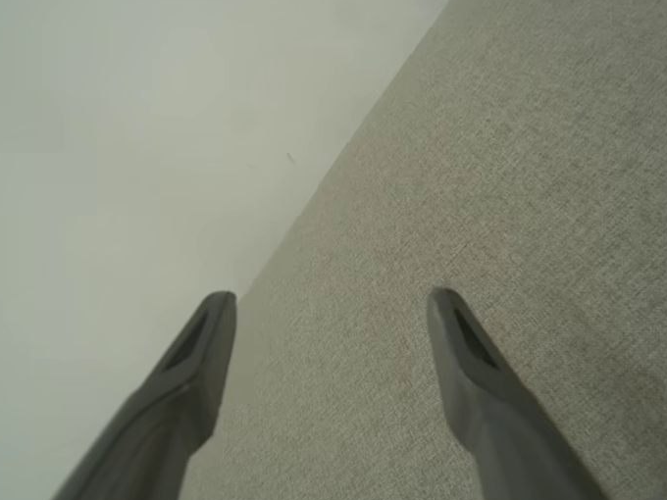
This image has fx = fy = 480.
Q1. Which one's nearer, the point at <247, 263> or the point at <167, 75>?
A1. the point at <167, 75>

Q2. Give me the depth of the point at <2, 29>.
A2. roughly 0.507 m

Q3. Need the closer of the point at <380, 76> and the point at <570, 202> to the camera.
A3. the point at <570, 202>

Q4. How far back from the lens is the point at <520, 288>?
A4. roughly 0.181 m

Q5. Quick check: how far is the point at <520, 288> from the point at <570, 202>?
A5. roughly 0.037 m

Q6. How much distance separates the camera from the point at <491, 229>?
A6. roughly 0.207 m

